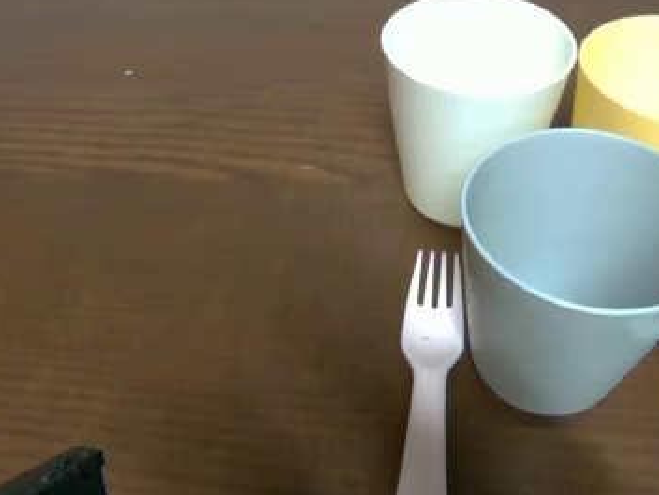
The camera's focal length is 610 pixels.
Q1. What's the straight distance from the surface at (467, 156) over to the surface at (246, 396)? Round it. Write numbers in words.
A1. five inches

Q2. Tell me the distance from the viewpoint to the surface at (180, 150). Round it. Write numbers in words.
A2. thirteen inches

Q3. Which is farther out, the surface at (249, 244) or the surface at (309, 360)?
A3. the surface at (249, 244)

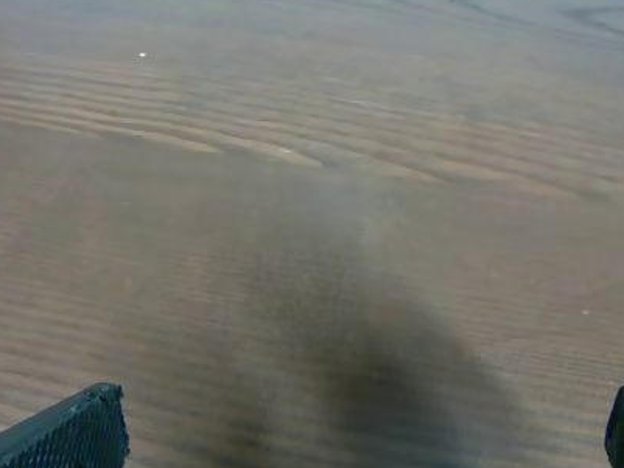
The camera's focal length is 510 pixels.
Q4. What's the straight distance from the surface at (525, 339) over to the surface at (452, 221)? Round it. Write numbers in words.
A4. three inches

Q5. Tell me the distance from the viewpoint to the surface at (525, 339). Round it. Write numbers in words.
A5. nine inches

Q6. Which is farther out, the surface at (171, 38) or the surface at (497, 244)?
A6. the surface at (171, 38)

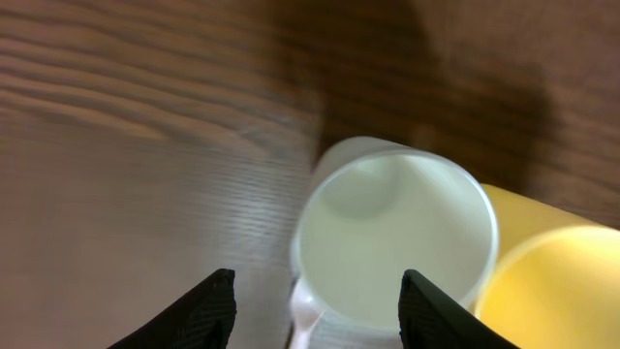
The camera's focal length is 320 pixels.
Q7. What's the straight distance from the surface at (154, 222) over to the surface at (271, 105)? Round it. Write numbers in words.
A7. four inches

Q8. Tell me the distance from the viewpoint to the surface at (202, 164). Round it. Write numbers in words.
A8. seven inches

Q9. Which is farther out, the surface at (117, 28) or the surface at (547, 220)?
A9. the surface at (117, 28)

